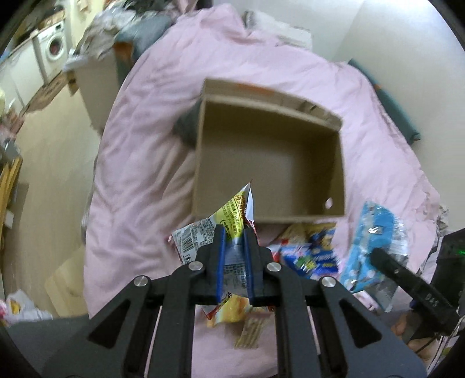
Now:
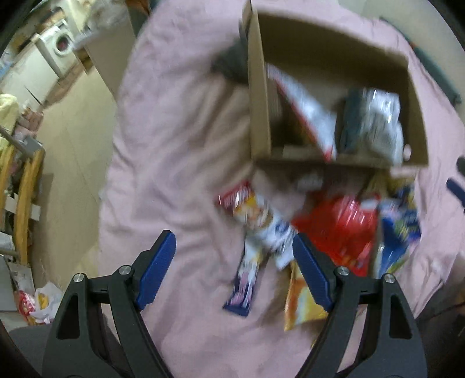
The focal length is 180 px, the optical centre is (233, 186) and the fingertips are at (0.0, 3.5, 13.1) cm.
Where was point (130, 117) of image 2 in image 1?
[109, 166]
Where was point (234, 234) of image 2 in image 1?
[176, 262]
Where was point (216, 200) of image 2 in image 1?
[166, 239]
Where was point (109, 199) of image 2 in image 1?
[92, 229]
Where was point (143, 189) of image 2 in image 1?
[117, 226]
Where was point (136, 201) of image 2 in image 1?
[112, 233]
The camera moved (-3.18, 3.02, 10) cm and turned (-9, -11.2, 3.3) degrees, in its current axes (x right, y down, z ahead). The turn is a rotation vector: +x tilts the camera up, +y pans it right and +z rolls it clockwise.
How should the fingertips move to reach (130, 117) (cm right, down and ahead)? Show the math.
Same point in image 1: (109, 166)
Lens distortion: too large to triangulate
Depth ~ 22.9 cm
Right of the camera ~ -15.9 cm
Down from the camera ~ -10.7 cm
Offset = (right, down, depth) - fingertips = (-15.9, -10.7, 22.9) - (0.0, 3.5, 13.1) = (-15.9, -14.2, 9.8) cm
Between the fingers? no
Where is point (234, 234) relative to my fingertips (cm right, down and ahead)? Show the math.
Same point in image 1: (176, 262)
Lens distortion: too large to triangulate
Depth ~ 18.8 cm
Right of the camera = (x - centre x) * depth / focal length = (234 - 233) * 18.8 / 180 = 0.1 cm
Down from the camera = (y - centre y) * depth / focal length = (234 - 186) * 18.8 / 180 = 5.0 cm
Offset = (right, down, depth) - fingertips = (0.1, 5.0, 18.8) - (0.0, 3.5, 13.1) = (0.1, 1.5, 5.7) cm
Between the fingers? no
